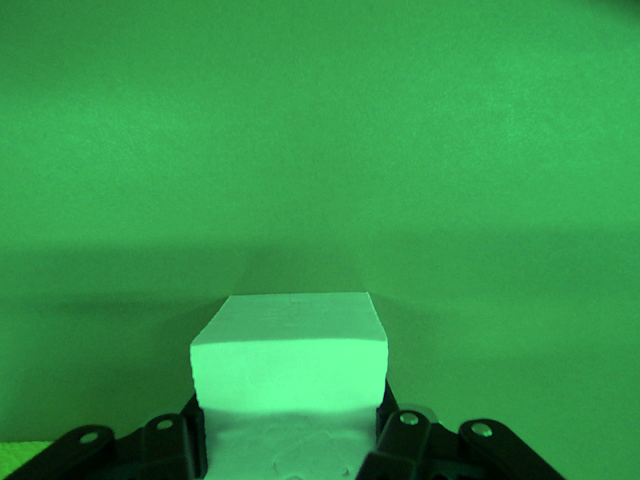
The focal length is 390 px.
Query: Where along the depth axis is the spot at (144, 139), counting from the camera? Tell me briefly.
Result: The depth of the spot at (144, 139) is 0.167 metres.
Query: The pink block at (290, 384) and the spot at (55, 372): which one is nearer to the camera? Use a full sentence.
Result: Depth-wise, of the pink block at (290, 384) and the spot at (55, 372), the nearer is the pink block at (290, 384).
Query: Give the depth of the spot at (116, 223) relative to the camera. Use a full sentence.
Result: The estimated depth of the spot at (116, 223) from the camera is 0.173 metres.
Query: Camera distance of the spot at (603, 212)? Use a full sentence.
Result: In camera coordinates, the spot at (603, 212) has a depth of 0.171 metres.
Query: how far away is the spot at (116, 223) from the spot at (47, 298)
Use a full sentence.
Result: The spot at (47, 298) and the spot at (116, 223) are 0.050 metres apart.
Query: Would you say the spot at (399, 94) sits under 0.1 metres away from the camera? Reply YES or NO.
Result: NO
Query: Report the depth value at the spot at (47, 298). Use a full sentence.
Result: The photo places the spot at (47, 298) at a depth of 0.178 metres.
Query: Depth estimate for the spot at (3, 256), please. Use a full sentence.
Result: The camera sees the spot at (3, 256) at a depth of 0.176 metres.
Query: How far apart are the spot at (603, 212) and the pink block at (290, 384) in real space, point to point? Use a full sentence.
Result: The pink block at (290, 384) lies at a distance from the spot at (603, 212) of about 0.156 metres.
